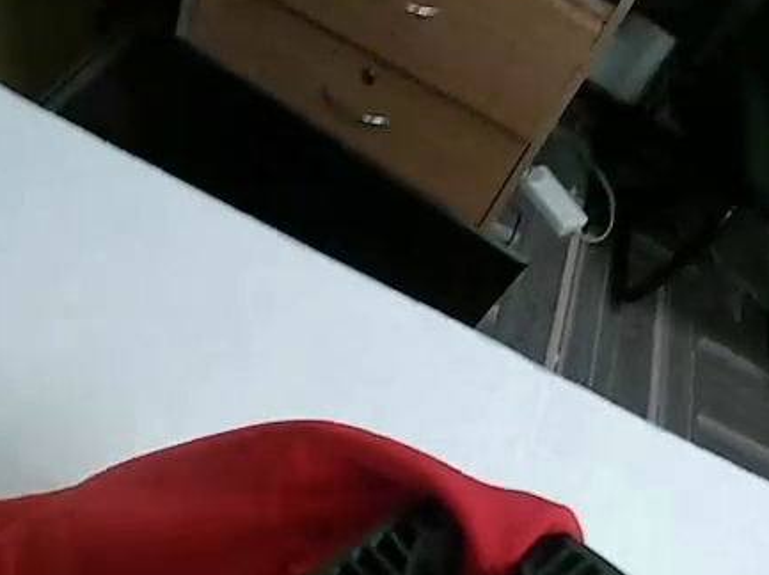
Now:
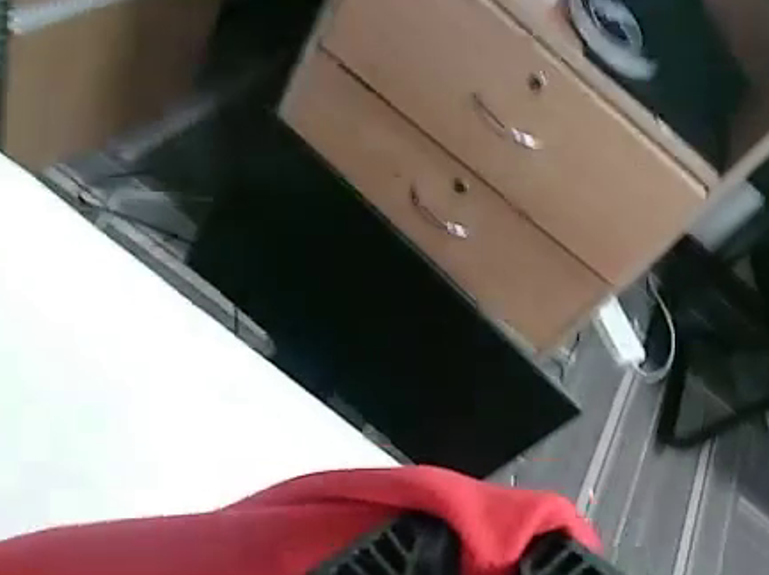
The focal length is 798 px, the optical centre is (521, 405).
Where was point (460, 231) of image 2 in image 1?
[378, 121]
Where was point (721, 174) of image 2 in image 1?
[614, 4]
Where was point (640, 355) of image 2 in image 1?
[582, 222]
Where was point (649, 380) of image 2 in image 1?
[595, 245]
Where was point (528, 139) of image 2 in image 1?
[424, 9]
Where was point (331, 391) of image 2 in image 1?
hidden
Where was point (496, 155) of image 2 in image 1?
[395, 35]
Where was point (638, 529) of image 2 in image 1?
[609, 381]
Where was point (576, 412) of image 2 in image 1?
[525, 267]
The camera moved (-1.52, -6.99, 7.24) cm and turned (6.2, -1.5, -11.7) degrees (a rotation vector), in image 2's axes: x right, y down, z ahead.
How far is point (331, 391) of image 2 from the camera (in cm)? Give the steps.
Same point in image 1: hidden, so can't triangulate
Depth ~ 116.8 cm
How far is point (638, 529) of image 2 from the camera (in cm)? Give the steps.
Same point in image 1: (609, 381)
Lens distortion: small
Without the rotation = (609, 381) rotated by (-6.2, 1.5, 11.7) degrees = (625, 488)
Parallax in y = 488 - 529 = -41 px
Pixels from centre = 488 - 405 = 83 px
Depth = (focal length * move down - pixels from centre * move ahead) / parallax = (798 * (-6.99) - 83 * 7.24) / (-41) = (-5578.02 - 600.92) / (-41) = -6178.94 / (-41) = 150.7 cm
